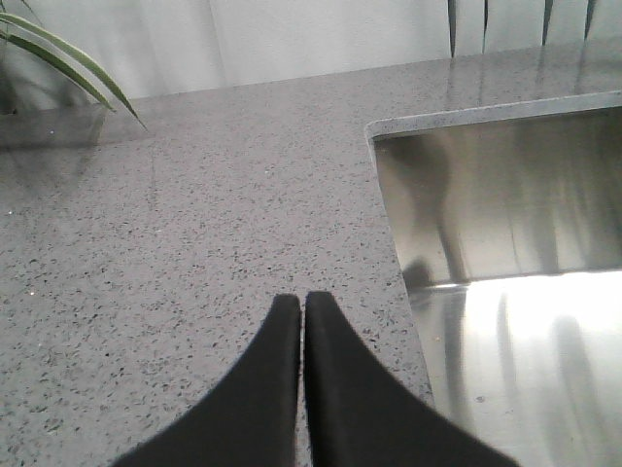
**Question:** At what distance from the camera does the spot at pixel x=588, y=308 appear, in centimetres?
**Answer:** 48.3 cm

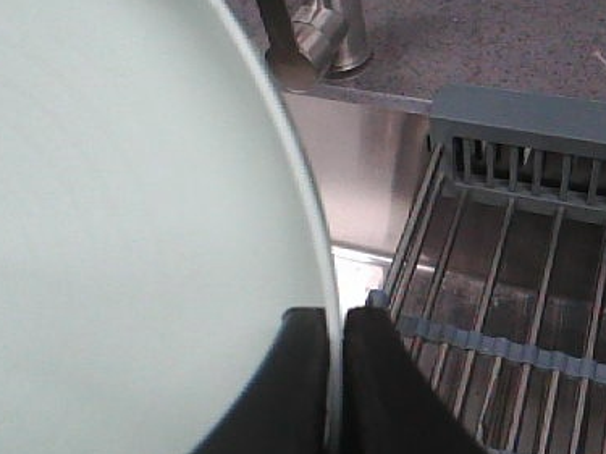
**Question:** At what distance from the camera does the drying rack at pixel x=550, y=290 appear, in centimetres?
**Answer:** 53.5 cm

